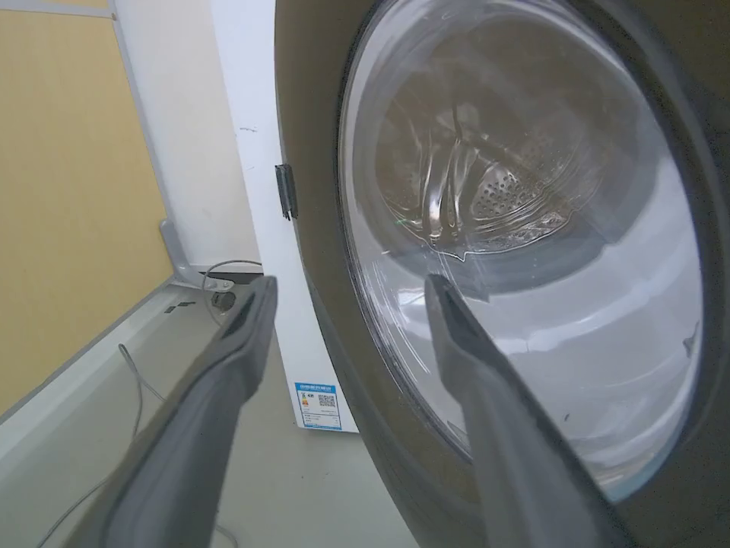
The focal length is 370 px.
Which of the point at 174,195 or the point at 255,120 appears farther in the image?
the point at 174,195

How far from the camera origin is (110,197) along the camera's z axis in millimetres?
887

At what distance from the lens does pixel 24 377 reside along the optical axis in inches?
28.47

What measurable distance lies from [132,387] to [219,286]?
1.190 feet

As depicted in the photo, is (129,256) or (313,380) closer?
(313,380)

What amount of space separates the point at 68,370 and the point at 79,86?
2.103 feet

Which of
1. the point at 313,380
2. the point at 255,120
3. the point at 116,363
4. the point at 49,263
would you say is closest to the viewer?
the point at 255,120

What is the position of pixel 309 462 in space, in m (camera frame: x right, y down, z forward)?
(-0.096, 0.323, 0.639)

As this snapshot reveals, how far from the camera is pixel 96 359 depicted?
0.890 metres

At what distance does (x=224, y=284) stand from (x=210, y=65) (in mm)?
585

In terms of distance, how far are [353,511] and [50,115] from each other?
95.4 centimetres

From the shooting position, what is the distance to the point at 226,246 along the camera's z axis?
1.135 meters

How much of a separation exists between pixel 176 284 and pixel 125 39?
66.6 centimetres

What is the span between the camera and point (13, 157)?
0.667 m

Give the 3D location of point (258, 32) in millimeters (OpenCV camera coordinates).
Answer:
(-109, -244, 362)

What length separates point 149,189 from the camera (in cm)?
99.9

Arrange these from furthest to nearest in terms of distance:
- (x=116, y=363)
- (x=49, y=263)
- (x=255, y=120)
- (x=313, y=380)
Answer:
(x=116, y=363) → (x=49, y=263) → (x=313, y=380) → (x=255, y=120)

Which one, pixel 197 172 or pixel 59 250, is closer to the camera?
pixel 59 250

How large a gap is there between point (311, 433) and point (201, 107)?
0.827 metres

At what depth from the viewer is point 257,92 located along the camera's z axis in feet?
1.278

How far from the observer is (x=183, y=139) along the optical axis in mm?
980

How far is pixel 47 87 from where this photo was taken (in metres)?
0.714

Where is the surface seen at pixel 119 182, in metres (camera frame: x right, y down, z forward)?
(-0.619, -0.230, 0.904)
